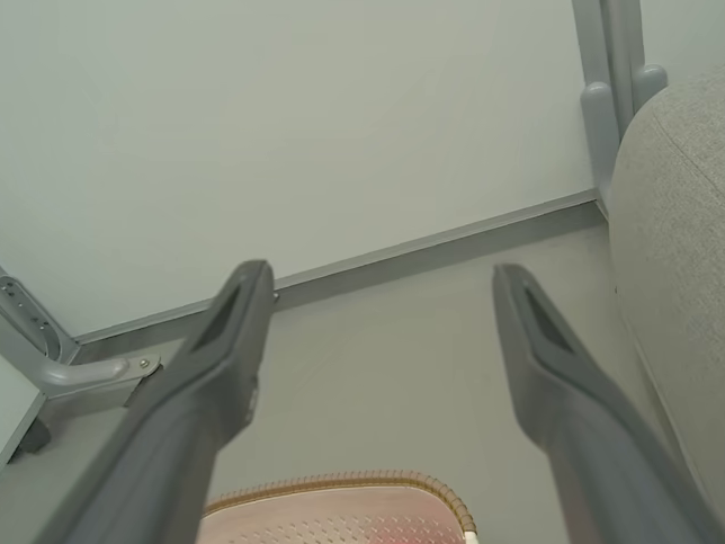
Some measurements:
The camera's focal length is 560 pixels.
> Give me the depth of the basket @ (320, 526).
20.1 inches
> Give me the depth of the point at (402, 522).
19.2 inches
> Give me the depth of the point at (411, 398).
27.9 inches
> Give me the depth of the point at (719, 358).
12.1 inches
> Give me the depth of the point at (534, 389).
3.5 inches
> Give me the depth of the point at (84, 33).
26.1 inches
